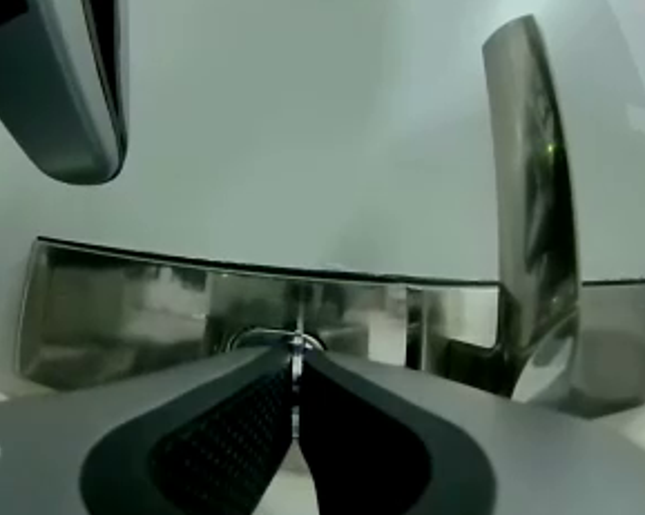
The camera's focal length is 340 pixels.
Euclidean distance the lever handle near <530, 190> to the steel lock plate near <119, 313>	16.2 centimeters.
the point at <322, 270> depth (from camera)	14.7 centimeters.
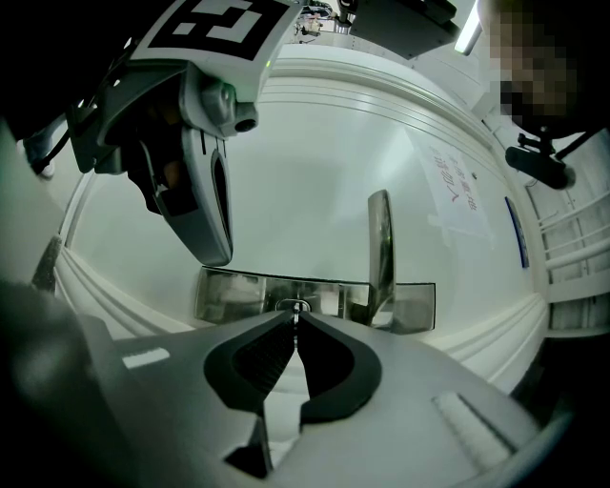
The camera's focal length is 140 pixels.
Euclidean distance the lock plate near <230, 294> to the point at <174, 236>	13.0 centimeters.
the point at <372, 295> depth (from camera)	11.1 centimeters.
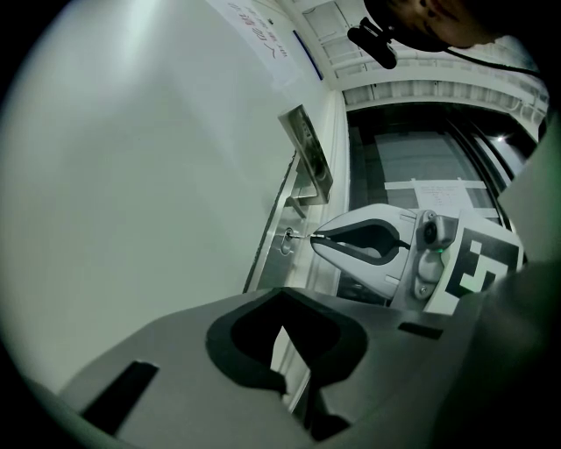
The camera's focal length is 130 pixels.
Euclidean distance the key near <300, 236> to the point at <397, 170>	80.5 centimeters.
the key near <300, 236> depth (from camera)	20.5 centimeters.
